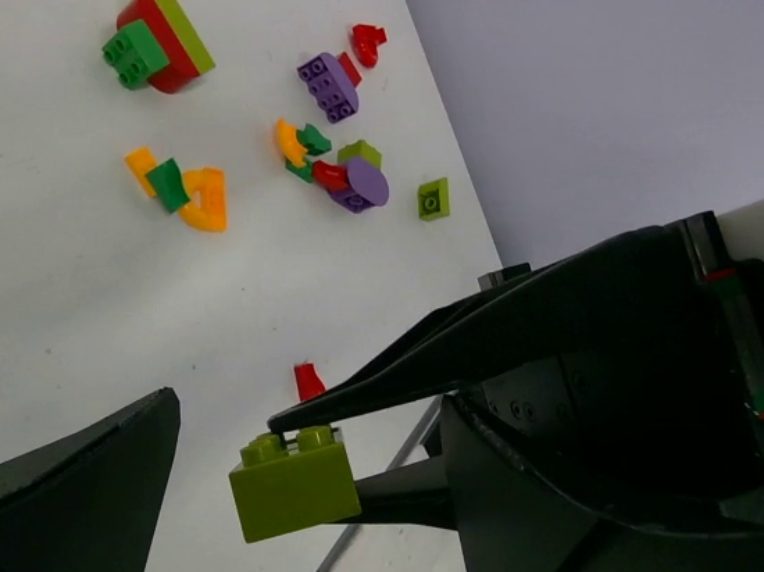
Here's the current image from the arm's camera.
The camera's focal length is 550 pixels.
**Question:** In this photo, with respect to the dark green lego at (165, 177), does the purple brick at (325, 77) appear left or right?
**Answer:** right

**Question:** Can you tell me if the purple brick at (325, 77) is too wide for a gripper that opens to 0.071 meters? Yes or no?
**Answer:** no

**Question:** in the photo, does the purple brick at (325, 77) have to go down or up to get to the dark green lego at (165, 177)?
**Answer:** down

